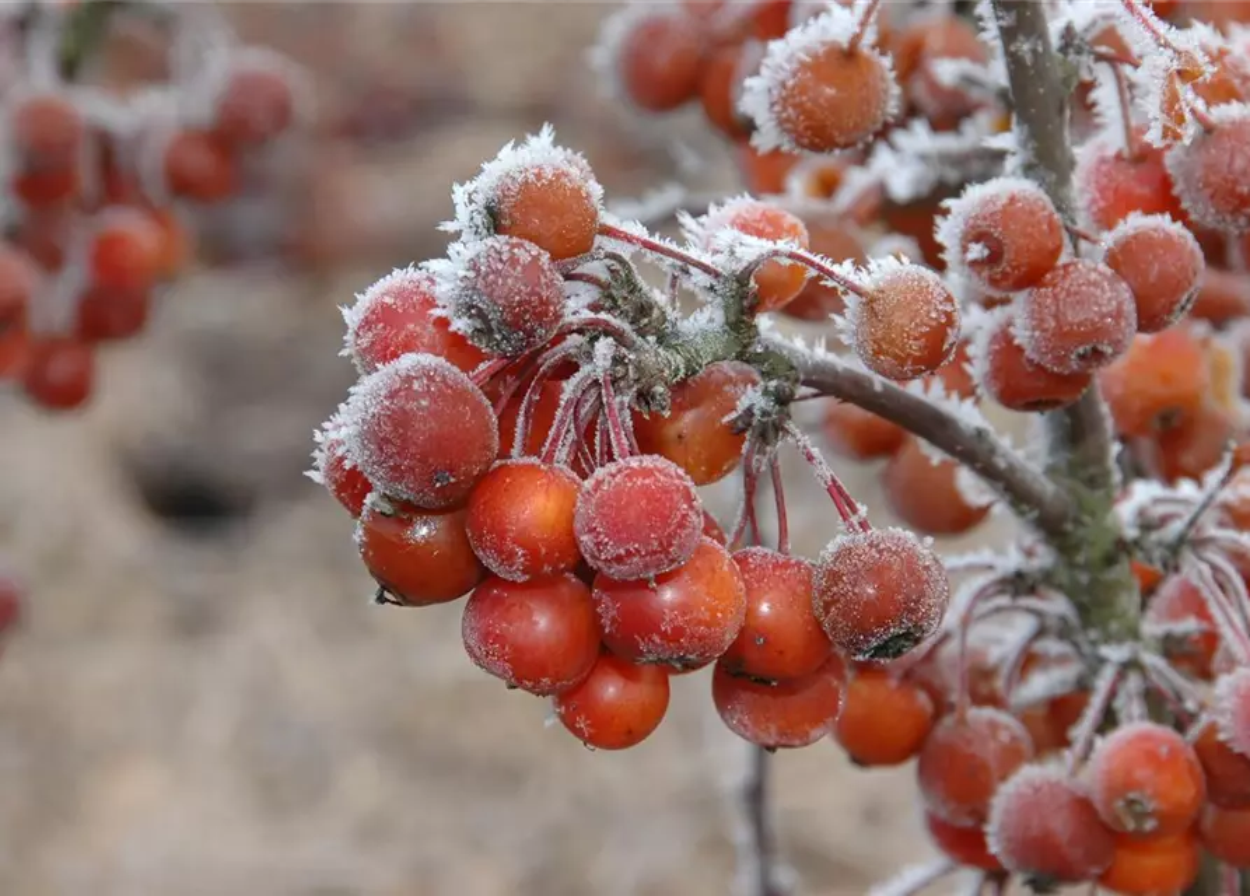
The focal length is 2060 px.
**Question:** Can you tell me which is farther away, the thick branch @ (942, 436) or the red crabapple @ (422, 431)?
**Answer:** thick branch

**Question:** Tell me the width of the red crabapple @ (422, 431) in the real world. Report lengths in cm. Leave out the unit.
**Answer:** 1.1

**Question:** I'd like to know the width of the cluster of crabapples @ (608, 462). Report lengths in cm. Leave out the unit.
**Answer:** 4.8

